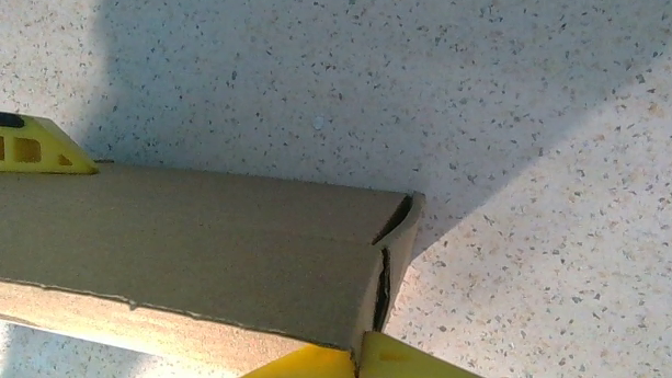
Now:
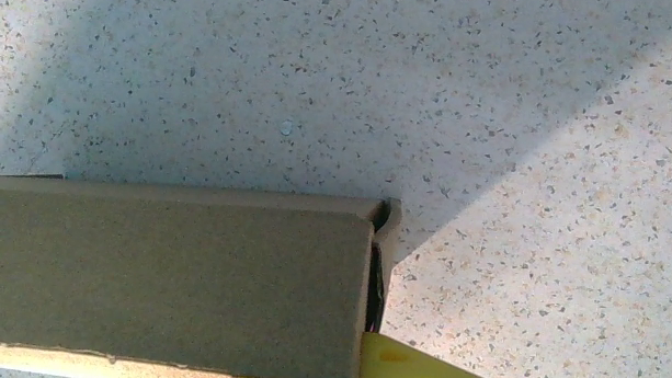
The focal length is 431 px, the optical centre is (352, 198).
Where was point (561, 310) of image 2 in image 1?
[596, 297]
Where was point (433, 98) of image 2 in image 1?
[457, 87]
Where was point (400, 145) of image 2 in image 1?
[426, 134]
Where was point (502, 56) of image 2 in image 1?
[525, 42]
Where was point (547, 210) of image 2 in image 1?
[577, 195]
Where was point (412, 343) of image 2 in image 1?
[442, 329]
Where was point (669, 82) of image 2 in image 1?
out of view
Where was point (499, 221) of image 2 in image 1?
[527, 207]
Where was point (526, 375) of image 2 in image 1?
[561, 364]
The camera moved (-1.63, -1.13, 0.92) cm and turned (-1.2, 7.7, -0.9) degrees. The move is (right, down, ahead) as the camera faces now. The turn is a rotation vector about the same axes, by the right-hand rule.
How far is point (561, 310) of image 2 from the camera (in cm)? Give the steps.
In image 1: (596, 297)
Lens distortion: small
With the camera's turn undone = (596, 297) rotated by (1.2, -7.7, 0.9) degrees = (522, 285)
Disparity in x = 522 − 561 = -39 px
Pixels from centre = 522 − 352 = 170 px
Depth = (focal length × move right − pixels from centre × move ahead) ÷ disparity = (431 × (-1.63) − 170 × 0.92) ÷ (-39) = (-702.53 − 156.4) ÷ (-39) = -858.93 ÷ (-39) = 22.0 cm
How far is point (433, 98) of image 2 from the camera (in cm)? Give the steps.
In image 1: (457, 87)
Lens distortion: small
With the camera's turn undone = (457, 87) rotated by (1.2, -7.7, 0.9) degrees = (399, 81)
Disparity in x = 399 − 433 = -34 px
Pixels from centre = 399 − 352 = 47 px
Depth = (focal length × move right − pixels from centre × move ahead) ÷ disparity = (431 × (-1.63) − 47 × 0.92) ÷ (-34) = (-702.53 − 43.24) ÷ (-34) = -745.77 ÷ (-34) = 21.9 cm
